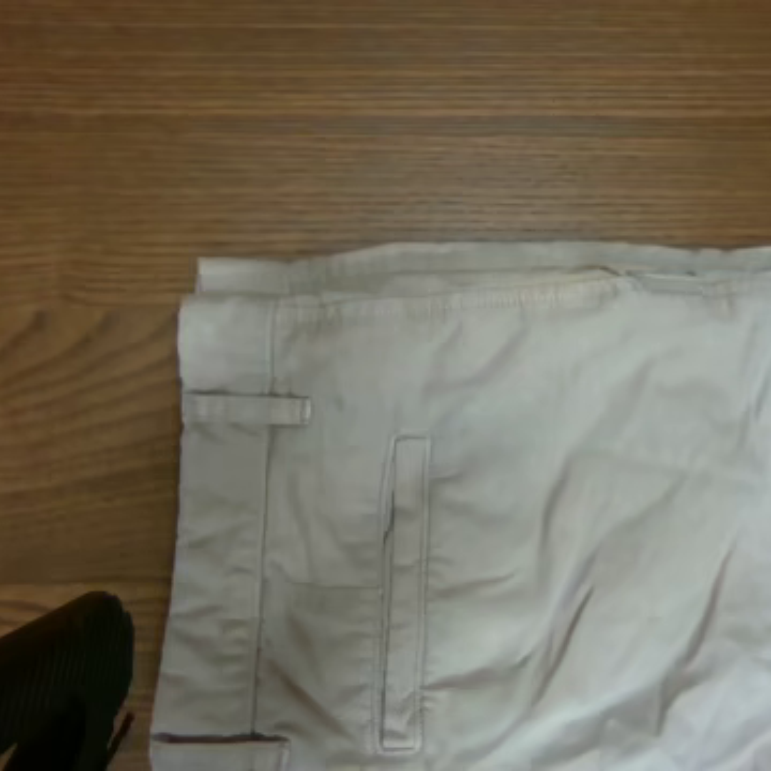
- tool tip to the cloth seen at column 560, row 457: 9.9 inches.
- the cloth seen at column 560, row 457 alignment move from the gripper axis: Right by 1.8 inches, down by 4.3 inches.
